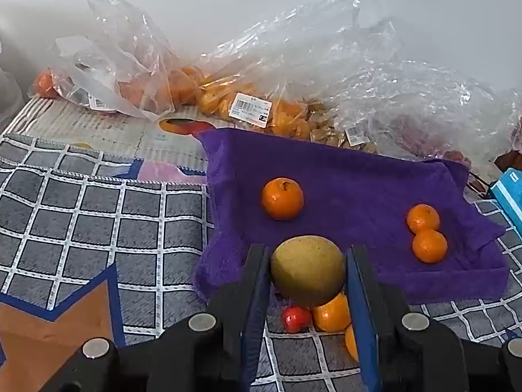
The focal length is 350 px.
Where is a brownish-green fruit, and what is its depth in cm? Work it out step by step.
Pixel: (307, 265)
Endpoints: (308, 235), (308, 307)
Span in the image = 307 − 235 = 72 px
Physical span ≈ 2.4 cm
Depth = focal length × physical span / span in the image = 350 × 2.4 / 72 = 11.7 cm
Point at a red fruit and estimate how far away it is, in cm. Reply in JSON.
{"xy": [295, 317], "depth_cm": 25.2}
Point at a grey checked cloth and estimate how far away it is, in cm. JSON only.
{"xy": [33, 231], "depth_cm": 23.4}
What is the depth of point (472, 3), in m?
0.55
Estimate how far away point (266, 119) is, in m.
0.48
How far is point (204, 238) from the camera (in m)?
0.30
